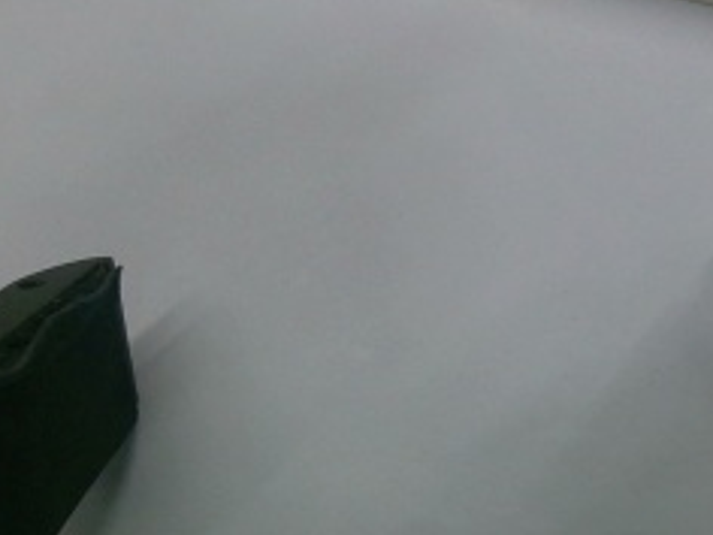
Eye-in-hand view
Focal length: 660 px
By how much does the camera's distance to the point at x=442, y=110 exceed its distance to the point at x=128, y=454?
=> 2.1 centimetres.
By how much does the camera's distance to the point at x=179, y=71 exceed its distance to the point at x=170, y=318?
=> 2.0 centimetres.
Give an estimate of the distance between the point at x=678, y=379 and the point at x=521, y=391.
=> 2.4 centimetres.
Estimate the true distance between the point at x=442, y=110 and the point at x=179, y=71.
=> 4.9 centimetres.
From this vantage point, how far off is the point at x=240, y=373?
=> 10.0 centimetres.
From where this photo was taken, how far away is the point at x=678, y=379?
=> 9.4 centimetres.
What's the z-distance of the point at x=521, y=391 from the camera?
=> 9.5 centimetres.
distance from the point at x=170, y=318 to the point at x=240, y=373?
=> 1.5 centimetres.
